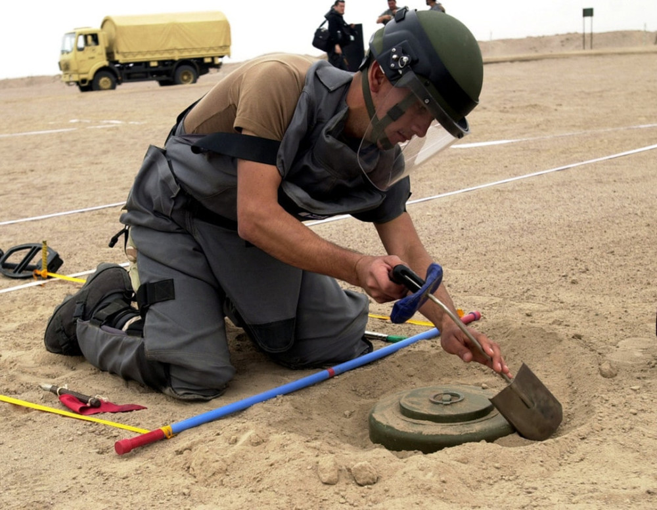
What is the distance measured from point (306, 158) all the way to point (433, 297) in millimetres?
737

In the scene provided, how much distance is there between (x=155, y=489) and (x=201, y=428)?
0.40m

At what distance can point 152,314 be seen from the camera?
309cm

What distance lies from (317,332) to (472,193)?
326 cm

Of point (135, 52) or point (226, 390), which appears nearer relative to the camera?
point (226, 390)

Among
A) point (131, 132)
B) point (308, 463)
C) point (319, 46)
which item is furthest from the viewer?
point (319, 46)

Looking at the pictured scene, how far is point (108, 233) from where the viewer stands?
5672mm

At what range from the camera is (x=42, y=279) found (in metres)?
4.59

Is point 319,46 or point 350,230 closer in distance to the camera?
point 350,230

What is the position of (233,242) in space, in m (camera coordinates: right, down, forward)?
(-0.37, -0.05, 3.17)

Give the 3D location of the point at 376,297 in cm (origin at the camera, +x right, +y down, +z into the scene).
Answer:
(15, 13, 249)

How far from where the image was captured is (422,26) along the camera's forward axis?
259 centimetres

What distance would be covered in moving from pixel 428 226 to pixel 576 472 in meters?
3.27

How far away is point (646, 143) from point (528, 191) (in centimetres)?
238

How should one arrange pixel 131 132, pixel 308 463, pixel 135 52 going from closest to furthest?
pixel 308 463, pixel 131 132, pixel 135 52

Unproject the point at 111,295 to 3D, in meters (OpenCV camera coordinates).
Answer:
(-0.95, 0.17, 3.50)

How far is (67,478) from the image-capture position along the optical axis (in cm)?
239

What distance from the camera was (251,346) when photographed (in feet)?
12.1

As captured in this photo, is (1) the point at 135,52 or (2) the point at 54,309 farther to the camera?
(1) the point at 135,52

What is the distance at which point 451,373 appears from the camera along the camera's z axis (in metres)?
3.20

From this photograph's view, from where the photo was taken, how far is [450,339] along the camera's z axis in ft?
8.95

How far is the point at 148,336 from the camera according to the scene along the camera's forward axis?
303cm

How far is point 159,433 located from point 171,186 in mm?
1012
